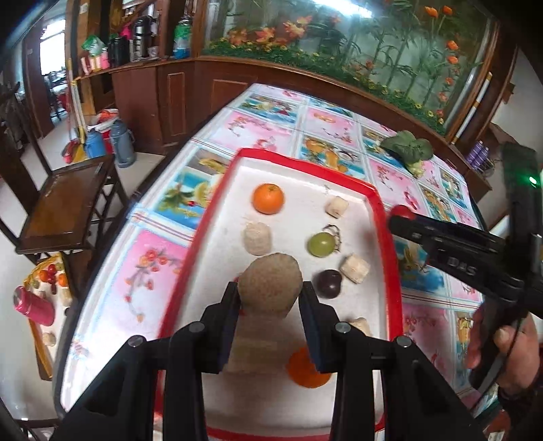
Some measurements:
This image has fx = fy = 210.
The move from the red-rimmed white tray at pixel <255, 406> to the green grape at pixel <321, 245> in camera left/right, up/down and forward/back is 0.062 metres right, 0.123 metres up and 0.076 metres forward.
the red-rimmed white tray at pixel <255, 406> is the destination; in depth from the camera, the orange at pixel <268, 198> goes closer
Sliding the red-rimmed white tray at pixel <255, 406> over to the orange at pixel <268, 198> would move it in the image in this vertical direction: up.
